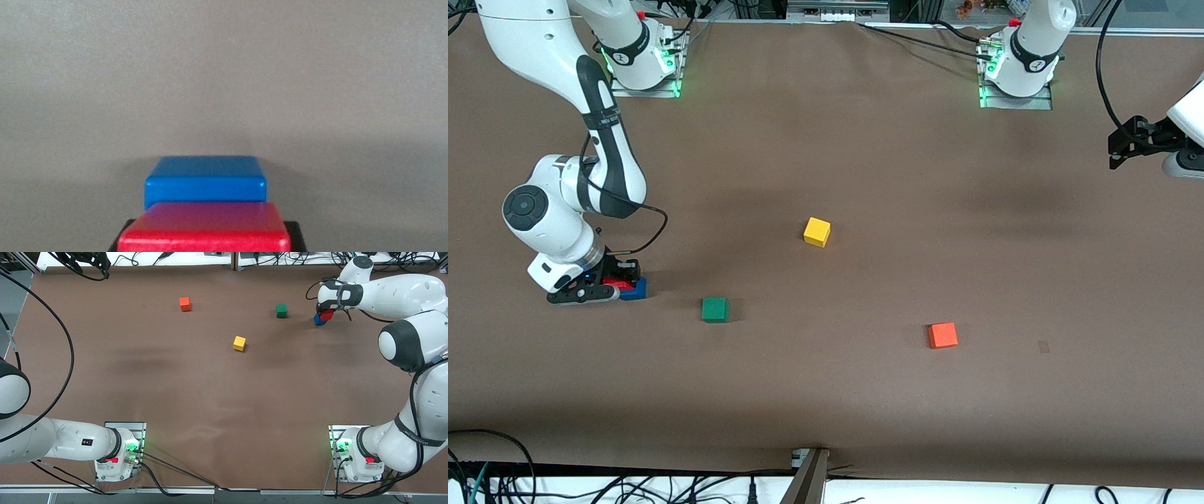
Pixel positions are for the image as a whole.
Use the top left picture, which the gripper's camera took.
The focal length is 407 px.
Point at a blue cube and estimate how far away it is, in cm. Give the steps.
Location: (205, 181)
Edge pixels: (144, 184), (264, 176)
Size in pixels = sqrt((264 - 144)**2 + (184 - 176)**2) = 120 px
Actual size ~ 5.0 cm
Depth = focal length * actual size / size in pixels = 407 * 5.0 / 120 = 17.0 cm
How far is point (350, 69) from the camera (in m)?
0.212
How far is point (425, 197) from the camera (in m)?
0.218
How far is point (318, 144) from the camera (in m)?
0.214
